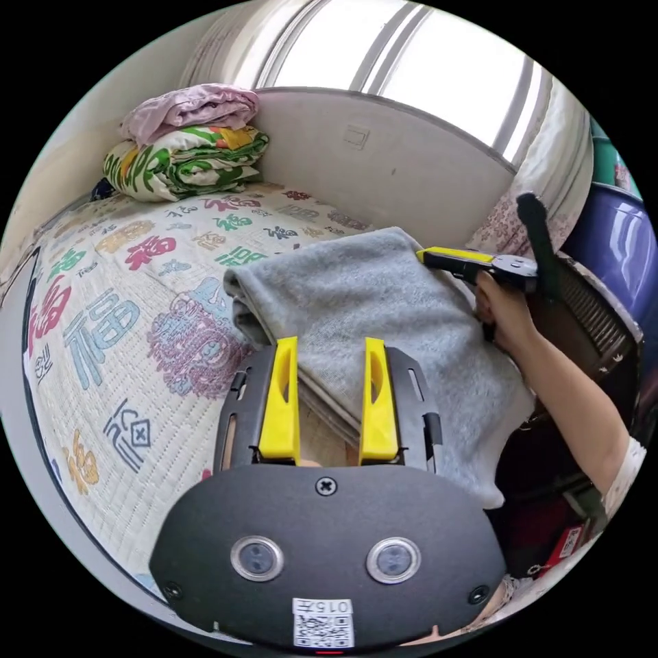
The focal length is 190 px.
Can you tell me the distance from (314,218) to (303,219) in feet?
0.173

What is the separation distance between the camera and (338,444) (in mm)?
228

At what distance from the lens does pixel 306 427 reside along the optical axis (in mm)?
229

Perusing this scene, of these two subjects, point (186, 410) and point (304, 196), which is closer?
point (186, 410)

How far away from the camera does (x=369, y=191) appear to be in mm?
759

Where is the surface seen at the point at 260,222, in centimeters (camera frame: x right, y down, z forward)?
(-23.7, -38.3, 56.4)

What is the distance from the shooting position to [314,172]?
787mm

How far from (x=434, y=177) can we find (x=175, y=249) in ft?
3.236

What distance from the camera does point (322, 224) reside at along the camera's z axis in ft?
2.278

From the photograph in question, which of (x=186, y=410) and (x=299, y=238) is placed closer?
(x=186, y=410)

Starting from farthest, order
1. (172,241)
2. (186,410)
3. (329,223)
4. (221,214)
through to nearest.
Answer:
(329,223) → (221,214) → (172,241) → (186,410)

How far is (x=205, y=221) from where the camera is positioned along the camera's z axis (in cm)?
48.3

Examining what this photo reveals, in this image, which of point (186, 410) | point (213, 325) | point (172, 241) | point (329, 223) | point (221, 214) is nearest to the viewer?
point (186, 410)

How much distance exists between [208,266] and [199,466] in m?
0.379

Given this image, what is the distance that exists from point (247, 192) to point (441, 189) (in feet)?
3.014

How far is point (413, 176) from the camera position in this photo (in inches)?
24.79

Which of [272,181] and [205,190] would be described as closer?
[205,190]

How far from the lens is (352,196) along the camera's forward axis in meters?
0.806

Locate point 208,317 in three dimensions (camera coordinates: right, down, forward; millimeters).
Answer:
(-204, -31, 281)

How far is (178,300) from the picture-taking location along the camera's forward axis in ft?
0.914

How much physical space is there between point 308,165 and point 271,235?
0.640 metres

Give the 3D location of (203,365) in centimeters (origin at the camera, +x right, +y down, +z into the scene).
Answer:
(-17.6, 4.2, 23.2)

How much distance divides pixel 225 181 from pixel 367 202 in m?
0.718
